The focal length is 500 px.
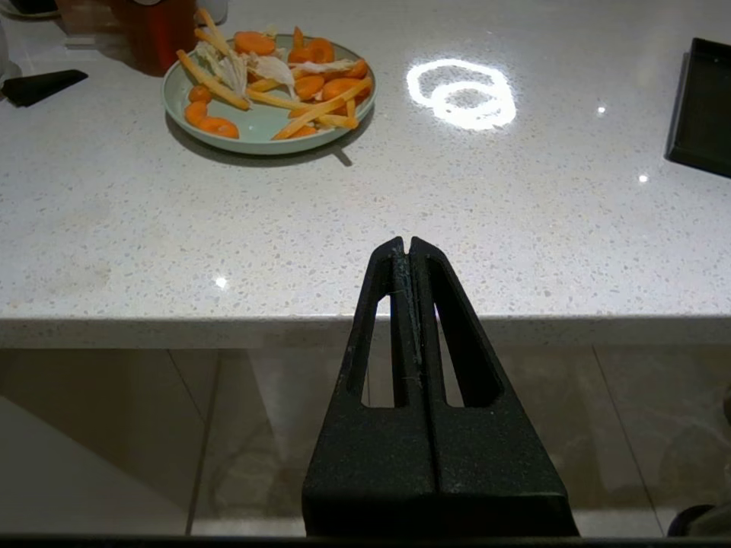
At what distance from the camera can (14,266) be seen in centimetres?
34.0

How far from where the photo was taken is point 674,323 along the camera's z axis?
1.113 ft

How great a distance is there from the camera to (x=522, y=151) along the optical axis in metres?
0.45

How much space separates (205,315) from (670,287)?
0.32 m

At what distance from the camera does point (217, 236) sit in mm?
365

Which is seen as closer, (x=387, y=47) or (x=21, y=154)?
(x=21, y=154)

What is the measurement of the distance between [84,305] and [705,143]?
539 millimetres

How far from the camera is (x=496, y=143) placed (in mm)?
457

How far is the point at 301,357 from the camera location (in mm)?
1274

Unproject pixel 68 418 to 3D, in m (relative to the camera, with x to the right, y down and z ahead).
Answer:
(-0.316, 0.154, 0.522)

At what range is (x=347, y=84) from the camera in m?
0.47

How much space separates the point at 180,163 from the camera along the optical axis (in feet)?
1.37

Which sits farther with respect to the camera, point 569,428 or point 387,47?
point 569,428

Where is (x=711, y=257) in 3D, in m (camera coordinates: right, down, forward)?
(0.260, -0.012, 0.372)

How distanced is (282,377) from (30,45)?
2.889 feet

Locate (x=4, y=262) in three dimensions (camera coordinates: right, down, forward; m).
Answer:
(-0.250, -0.008, 0.342)

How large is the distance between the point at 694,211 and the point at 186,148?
1.411ft

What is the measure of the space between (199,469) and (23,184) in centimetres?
85.8

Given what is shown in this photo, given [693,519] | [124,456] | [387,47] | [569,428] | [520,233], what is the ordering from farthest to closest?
[569,428], [693,519], [124,456], [387,47], [520,233]

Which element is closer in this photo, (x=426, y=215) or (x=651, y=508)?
(x=426, y=215)

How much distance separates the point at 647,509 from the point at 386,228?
1062mm

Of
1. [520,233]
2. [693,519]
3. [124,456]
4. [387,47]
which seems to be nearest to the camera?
[520,233]

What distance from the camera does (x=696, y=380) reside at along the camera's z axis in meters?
1.28
